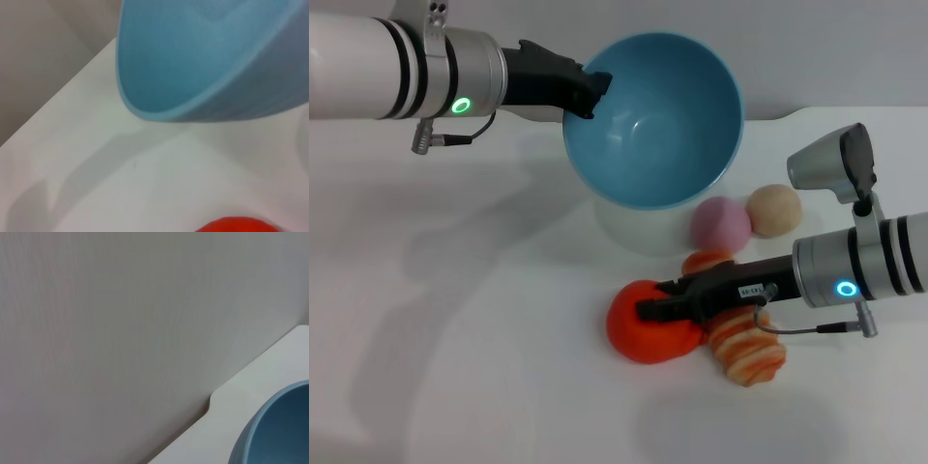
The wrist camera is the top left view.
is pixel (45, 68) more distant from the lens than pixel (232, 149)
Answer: yes
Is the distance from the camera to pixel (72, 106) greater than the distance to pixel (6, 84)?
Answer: no
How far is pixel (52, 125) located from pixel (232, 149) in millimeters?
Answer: Looks like 381 mm.
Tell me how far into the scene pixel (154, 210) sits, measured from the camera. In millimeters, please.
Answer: Approximately 336 mm.
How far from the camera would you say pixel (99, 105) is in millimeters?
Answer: It's roughly 528 mm from the lens.
